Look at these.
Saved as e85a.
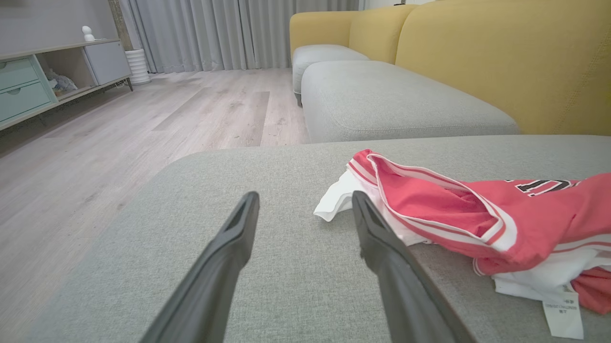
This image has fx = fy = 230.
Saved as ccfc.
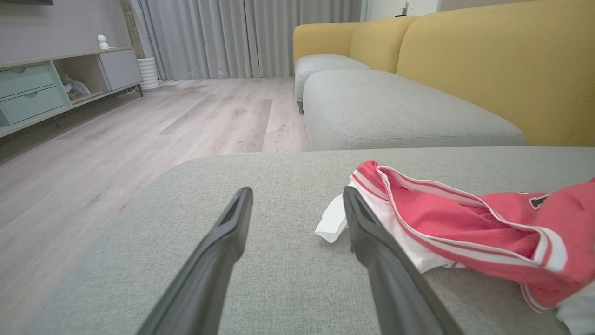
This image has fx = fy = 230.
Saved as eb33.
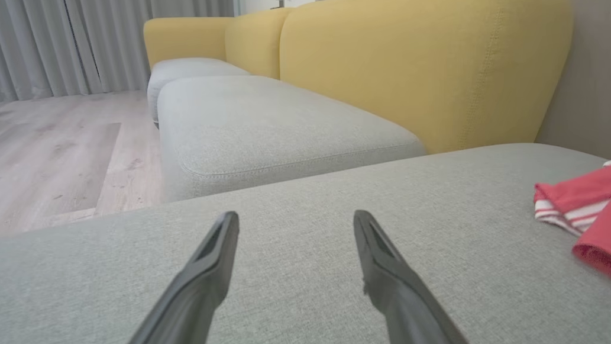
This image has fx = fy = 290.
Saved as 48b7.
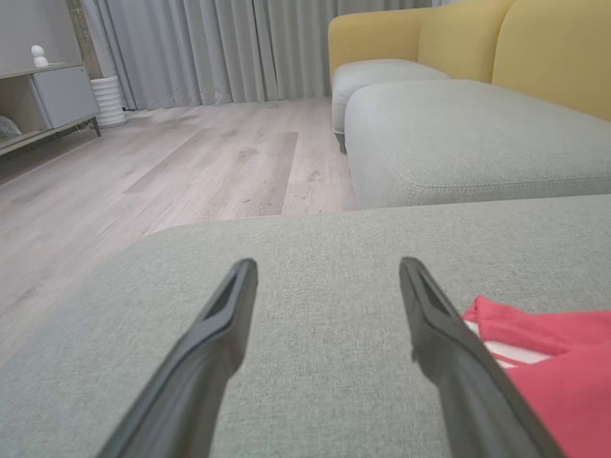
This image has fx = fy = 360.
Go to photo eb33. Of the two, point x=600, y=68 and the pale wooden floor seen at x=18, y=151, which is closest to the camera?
point x=600, y=68
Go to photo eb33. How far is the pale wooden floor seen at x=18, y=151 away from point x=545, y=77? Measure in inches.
87.1
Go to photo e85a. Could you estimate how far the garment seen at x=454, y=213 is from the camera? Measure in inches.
8.7
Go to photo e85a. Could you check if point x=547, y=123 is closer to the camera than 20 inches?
no
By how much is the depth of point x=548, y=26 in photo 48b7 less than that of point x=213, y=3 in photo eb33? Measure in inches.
85.4
